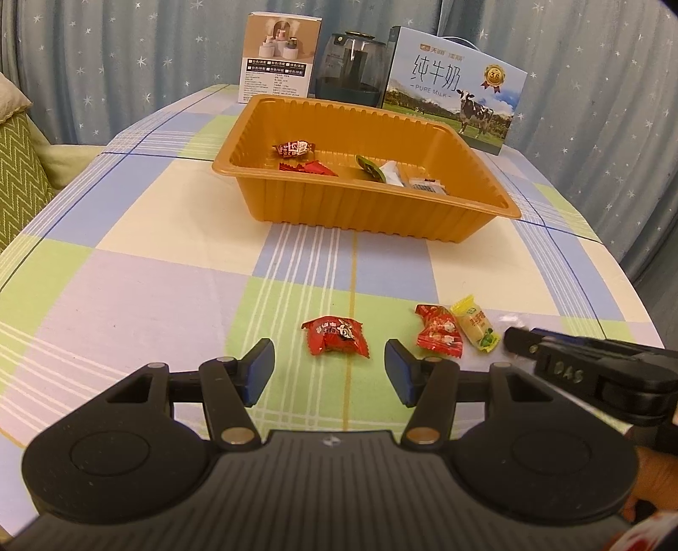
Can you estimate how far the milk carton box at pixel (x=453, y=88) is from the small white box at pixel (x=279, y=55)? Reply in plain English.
approx 335 mm

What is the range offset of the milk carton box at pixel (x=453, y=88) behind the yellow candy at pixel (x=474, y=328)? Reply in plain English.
289 mm farther.

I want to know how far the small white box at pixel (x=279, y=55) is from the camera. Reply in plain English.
The camera is 481 mm from the small white box at pixel (x=279, y=55).

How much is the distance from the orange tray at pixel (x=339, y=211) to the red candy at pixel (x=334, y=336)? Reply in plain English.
Around 120 mm, point to point.

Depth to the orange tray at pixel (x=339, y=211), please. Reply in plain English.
Its depth is about 268 mm.

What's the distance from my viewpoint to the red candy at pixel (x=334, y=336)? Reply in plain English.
Close to 190 mm.

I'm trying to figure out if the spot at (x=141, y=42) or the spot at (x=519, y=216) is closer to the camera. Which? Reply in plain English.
The spot at (x=519, y=216), it seems.

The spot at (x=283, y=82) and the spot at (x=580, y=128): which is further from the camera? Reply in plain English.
The spot at (x=580, y=128) sits farther back.

